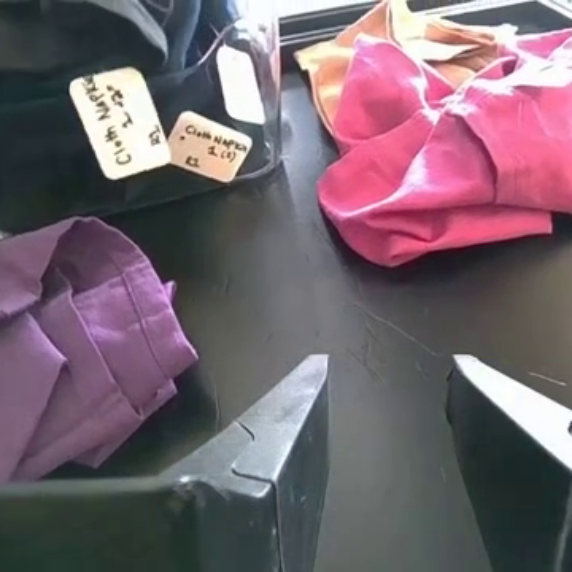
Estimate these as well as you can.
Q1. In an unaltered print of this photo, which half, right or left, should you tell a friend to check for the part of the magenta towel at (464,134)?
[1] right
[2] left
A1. [1] right

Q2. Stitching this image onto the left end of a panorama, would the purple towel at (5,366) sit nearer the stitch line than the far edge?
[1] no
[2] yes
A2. [1] no

